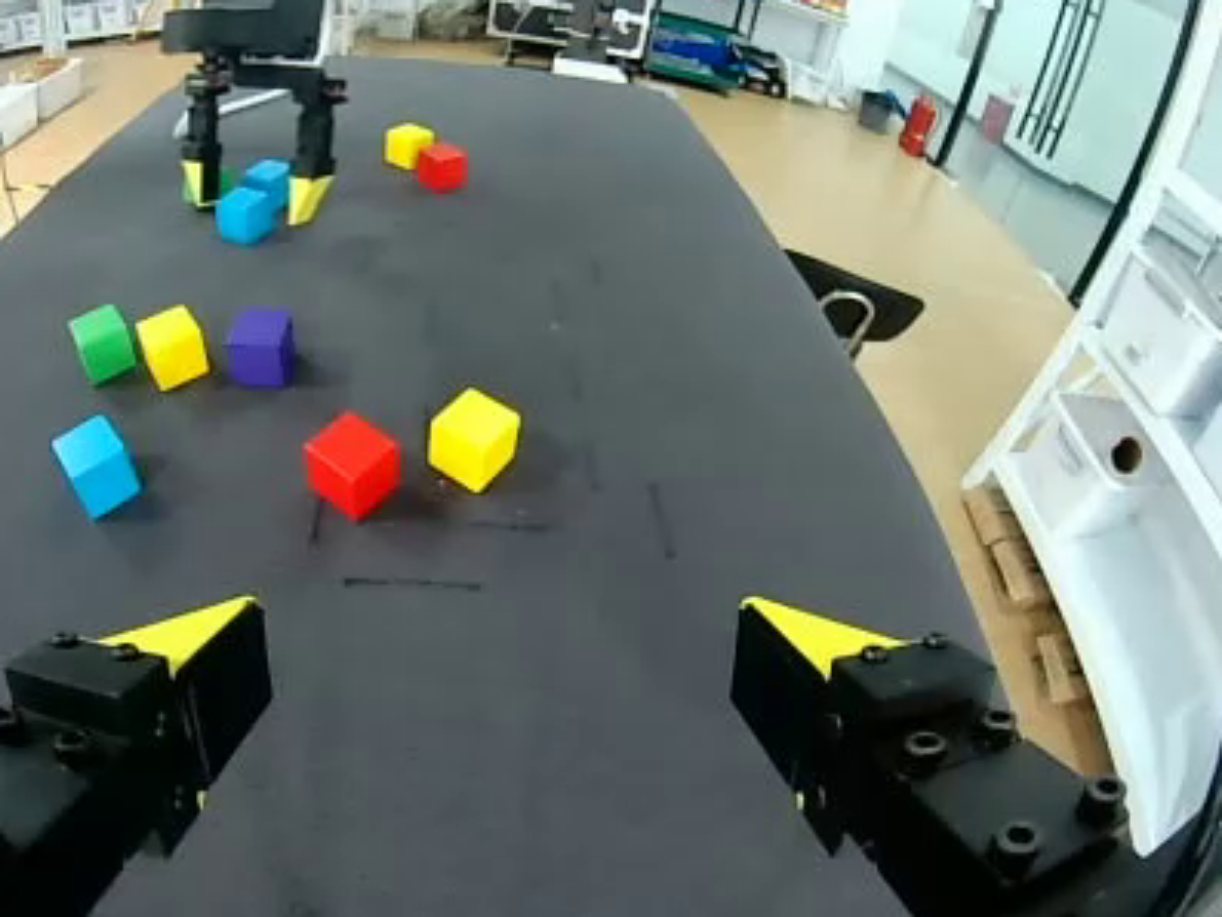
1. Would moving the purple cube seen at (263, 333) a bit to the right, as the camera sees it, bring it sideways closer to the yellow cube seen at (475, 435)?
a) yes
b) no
a)
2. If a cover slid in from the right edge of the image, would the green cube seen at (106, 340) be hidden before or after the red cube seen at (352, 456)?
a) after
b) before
a)
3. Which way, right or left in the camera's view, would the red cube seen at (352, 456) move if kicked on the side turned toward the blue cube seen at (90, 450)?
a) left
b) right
b)
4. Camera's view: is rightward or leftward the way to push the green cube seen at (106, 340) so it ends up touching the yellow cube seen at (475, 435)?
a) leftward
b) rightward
b)
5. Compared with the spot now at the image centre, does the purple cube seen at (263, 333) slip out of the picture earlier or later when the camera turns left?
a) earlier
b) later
b)
